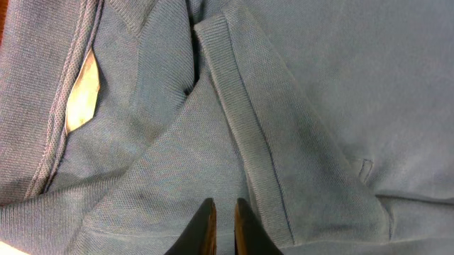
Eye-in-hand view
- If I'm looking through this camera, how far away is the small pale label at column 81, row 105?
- 13.4 centimeters.
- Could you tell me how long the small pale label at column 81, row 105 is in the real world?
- 4.7 centimeters.
